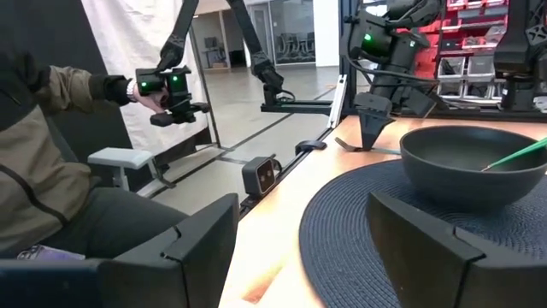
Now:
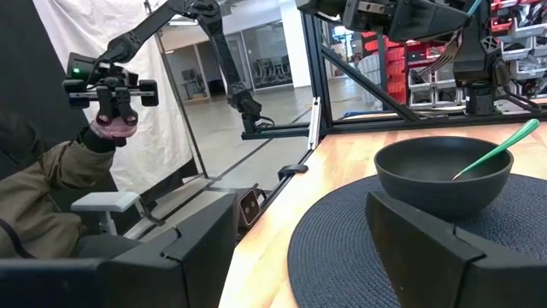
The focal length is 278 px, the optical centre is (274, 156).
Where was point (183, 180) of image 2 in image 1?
[196, 147]
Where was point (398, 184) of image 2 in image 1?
[422, 169]
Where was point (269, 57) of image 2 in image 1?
[294, 32]
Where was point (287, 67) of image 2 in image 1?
[312, 44]
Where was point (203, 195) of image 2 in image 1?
[215, 164]
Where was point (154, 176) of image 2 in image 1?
[169, 140]
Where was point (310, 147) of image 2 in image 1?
[330, 125]
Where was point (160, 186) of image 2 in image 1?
[174, 150]
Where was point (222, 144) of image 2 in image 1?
[238, 116]
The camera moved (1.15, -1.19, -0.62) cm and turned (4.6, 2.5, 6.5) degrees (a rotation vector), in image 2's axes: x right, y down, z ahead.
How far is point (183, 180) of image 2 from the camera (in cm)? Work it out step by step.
Match in image 1: (196, 147)
Lens distortion: small
Without the rotation = (196, 147) rotated by (-4.6, -2.5, -6.5) degrees = (183, 179)
Disparity in y = 179 - 180 = -1 px, too small to triangulate
Estimated depth ~ 283.3 cm
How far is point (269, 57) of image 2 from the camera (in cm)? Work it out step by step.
Match in image 1: (294, 32)
Lens distortion: small
Without the rotation = (294, 32) rotated by (-4.6, -2.5, -6.5) degrees = (269, 57)
Disparity in x = 269 - 269 = 0 px, too small to triangulate
Estimated depth ~ 541.8 cm
